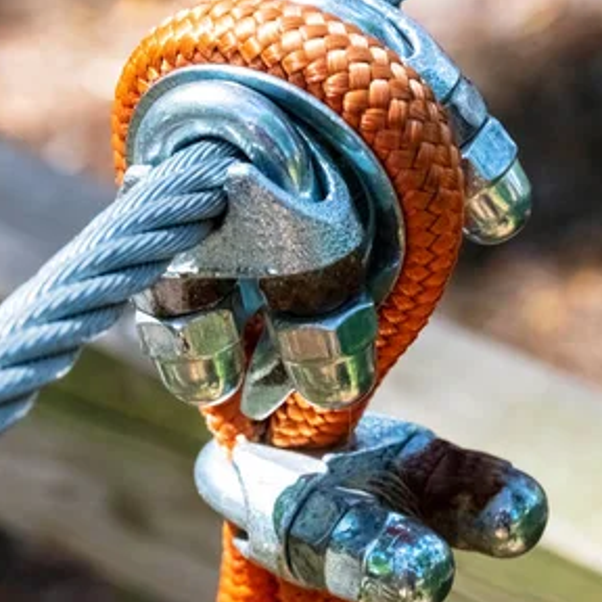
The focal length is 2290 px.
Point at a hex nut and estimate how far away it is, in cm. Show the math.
Location: (494, 187)
Opposite edges: (490, 120), (496, 243)
Size in the image = √((496 − 490)² + (243 − 120)²) = 123 px
Real size ≈ 1.7 cm
Depth = focal length × real size ÷ size in the image = 2290 × 1.7 ÷ 123 = 31.7 cm
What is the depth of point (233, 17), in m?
0.297
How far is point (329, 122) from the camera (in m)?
0.295
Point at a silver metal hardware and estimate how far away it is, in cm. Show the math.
Location: (371, 511)
Opposite edges: (203, 498), (542, 523)
Size in the image = √((542 − 203)² + (523 − 498)²) = 340 px
Real size ≈ 4.7 cm
Depth = focal length × real size ÷ size in the image = 2290 × 4.7 ÷ 340 = 31.7 cm
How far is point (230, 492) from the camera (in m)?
0.323
